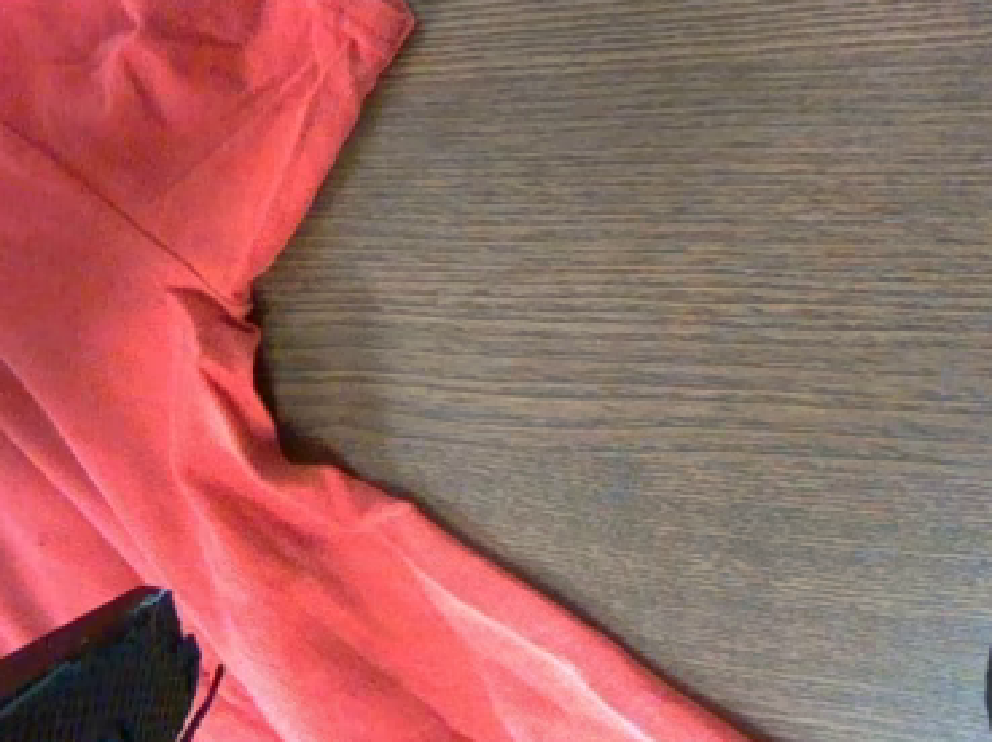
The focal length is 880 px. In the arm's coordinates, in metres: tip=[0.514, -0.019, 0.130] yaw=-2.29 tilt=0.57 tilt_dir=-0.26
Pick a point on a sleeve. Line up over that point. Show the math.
Sleeve: at (168, 25)
Going straight down, the gripper lands at: (734, 492)
Gap right in the image ≈ -0.171 m
Gap up in the image ≈ 0.136 m
Image right, in the arm's axes = (cos(yaw), sin(yaw)) = (cos(-2.29), sin(-2.29)) = (-0.659, -0.752)
Image up, in the arm's axes = (-sin(yaw), cos(yaw)) = (0.752, -0.659)
Move = gap right × image right + gap up × image up = -0.171 × (-0.659, -0.752) + 0.136 × (0.752, -0.659) = (0.215, 0.039) m
New position = tip + move = (0.514, -0.019) + (0.215, 0.039) = (0.729, 0.020) m
Distance to move = √(0.215² + 0.039²) = 0.219 m
Lined up before the move (within 0.02 m)? 0.219 ≥ 0.02, so no
